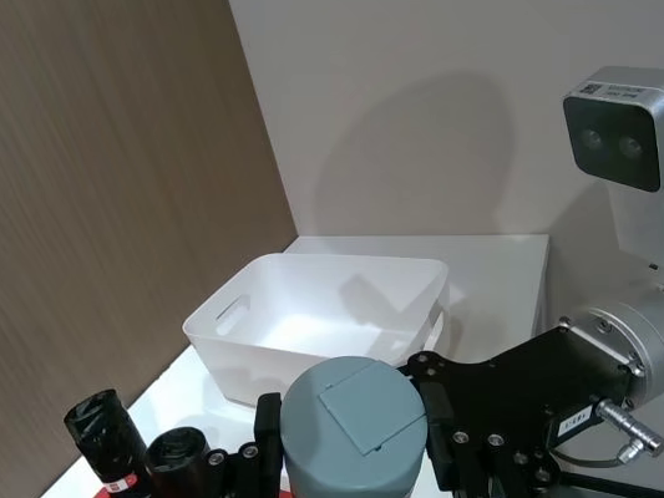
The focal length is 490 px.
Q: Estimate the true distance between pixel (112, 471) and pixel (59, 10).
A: about 0.513 metres
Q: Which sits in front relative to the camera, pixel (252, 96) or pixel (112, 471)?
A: pixel (112, 471)
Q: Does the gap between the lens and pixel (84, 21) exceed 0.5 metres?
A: yes
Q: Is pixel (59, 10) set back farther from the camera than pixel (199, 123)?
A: no
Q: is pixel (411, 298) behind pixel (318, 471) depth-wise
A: yes
